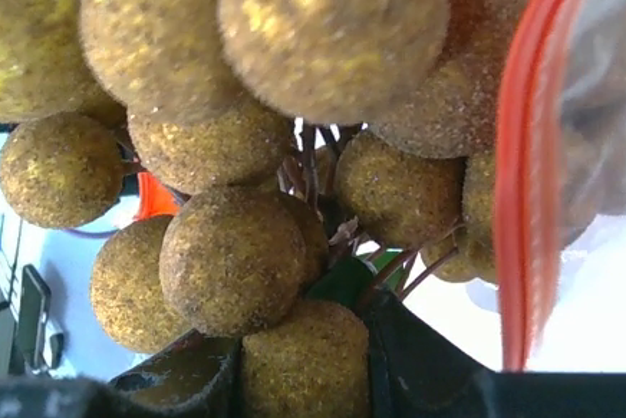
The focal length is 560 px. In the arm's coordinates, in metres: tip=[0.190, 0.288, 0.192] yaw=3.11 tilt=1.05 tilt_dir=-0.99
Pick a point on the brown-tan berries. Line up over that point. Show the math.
Brown-tan berries: pixel (305, 9)
Where the gripper would land: (320, 262)
Gap right in the image ≈ 0.056 m, after correcting for the viewing angle (in raw pixels, the point is left of the landing spot)
Gap up in the image ≈ 0.048 m
Image right, in the arm's axes = (cos(yaw), sin(yaw)) = (cos(3.11), sin(3.11)) = (-1.000, 0.032)
Image up, in the arm's axes = (-sin(yaw), cos(yaw)) = (-0.032, -1.000)
Move = gap right · image right + gap up · image up = 0.056 · (-1.000, 0.032) + 0.048 · (-0.032, -1.000) = (-0.058, -0.046) m
New position = tip + move = (0.190, 0.288) + (-0.058, -0.046) = (0.132, 0.242) m
Distance to move = √((-0.058)² + (-0.046)²) = 0.074 m
Lined up before moving (within 0.02 m)? 0.074 ≥ 0.02, so no
